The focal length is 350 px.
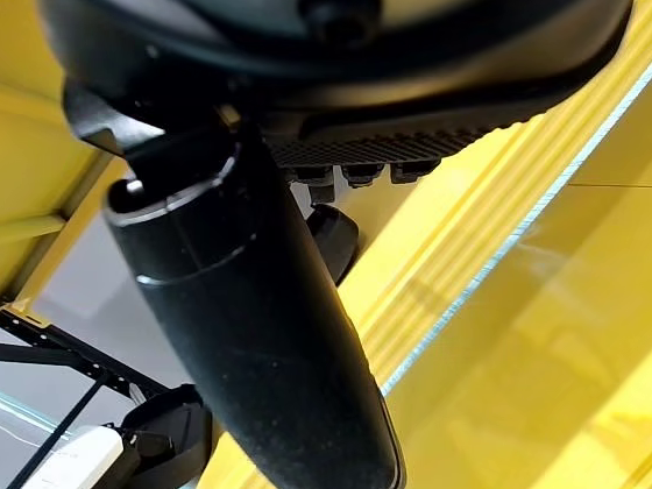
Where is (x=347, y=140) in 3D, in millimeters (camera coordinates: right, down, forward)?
(4, -20, 68)

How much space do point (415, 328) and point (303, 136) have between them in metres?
0.220

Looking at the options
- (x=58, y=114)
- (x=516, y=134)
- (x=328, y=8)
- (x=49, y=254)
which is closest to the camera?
(x=328, y=8)

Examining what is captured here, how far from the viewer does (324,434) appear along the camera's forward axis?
0.076 metres

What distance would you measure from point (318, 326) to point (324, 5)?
0.167 ft

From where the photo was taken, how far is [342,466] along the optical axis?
8.1cm

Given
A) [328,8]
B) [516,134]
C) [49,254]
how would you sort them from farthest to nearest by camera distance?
1. [49,254]
2. [516,134]
3. [328,8]

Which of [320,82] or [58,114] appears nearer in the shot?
[320,82]

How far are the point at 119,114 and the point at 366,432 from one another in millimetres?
80

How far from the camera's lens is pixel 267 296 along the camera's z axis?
0.061 m

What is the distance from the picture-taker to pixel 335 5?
0.044 m

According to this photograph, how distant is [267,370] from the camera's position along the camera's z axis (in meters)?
0.066

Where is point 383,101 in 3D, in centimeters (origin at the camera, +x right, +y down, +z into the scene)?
(0.9, -2.2, 5.5)

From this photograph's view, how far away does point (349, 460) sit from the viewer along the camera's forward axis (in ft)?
0.264

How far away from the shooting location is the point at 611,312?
460mm

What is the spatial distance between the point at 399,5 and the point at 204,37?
0.025m

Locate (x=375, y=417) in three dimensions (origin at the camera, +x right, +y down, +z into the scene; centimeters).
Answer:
(1.2, 4.2, 8.4)

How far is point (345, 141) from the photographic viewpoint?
6.8 cm

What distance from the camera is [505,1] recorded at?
0.145ft

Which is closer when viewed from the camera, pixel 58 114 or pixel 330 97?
pixel 330 97

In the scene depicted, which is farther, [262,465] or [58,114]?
[58,114]

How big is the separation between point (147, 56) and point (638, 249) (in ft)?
2.055
